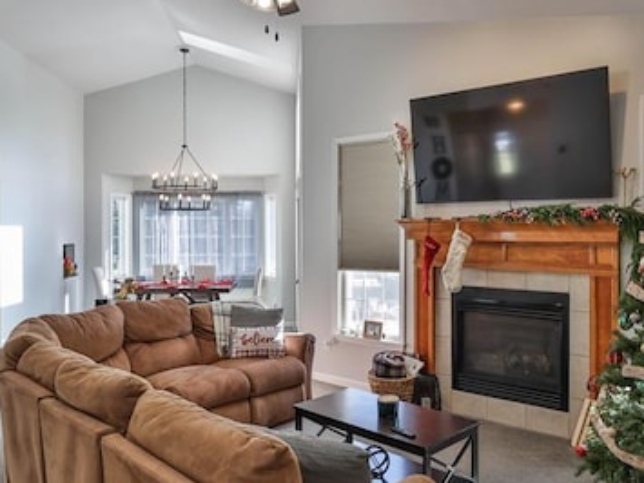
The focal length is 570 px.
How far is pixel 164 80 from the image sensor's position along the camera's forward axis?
8.73 metres

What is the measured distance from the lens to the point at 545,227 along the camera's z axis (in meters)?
4.28

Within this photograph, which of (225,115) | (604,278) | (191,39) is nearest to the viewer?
(604,278)

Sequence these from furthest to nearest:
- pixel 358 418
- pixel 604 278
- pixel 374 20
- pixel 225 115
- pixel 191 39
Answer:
pixel 225 115 → pixel 191 39 → pixel 374 20 → pixel 604 278 → pixel 358 418

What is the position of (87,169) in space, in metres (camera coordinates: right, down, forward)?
(-3.59, -1.10, 8.66)

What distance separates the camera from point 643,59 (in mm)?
3991

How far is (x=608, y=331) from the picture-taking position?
4100 mm

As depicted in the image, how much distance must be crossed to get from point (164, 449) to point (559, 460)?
3031mm

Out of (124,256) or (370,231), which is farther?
(124,256)

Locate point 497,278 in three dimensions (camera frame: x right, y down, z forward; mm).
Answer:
(1436, 301, 4642)

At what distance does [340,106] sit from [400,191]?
1081mm

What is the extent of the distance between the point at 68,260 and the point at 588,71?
690 cm

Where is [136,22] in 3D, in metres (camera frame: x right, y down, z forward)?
(-2.08, -2.46, 6.33)

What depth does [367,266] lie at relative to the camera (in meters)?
5.44

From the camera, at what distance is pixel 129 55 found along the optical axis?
7448 mm

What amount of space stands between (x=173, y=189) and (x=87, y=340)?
4.35 meters

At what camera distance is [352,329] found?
5595 mm

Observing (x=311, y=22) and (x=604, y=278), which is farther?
(x=311, y=22)

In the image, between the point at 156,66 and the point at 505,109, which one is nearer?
the point at 505,109

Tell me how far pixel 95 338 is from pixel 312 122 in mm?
2971

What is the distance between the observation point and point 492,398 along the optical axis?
184 inches

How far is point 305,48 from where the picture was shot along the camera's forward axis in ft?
18.7

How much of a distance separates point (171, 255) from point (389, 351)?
5.37 metres
